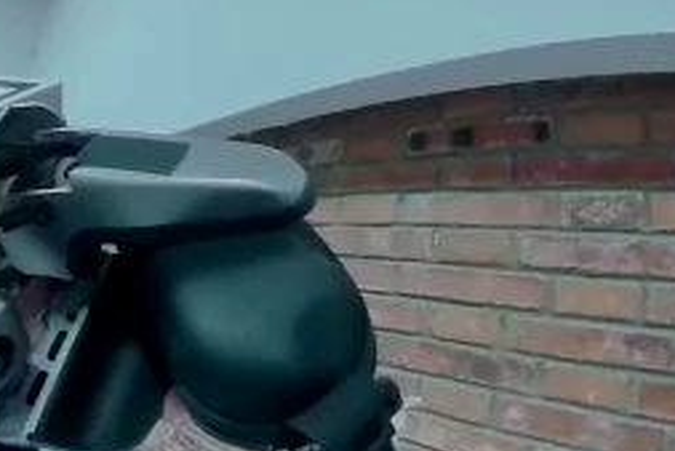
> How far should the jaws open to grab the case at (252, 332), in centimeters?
roughly 6.4 centimeters
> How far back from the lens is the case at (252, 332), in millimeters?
That's 112 millimeters.
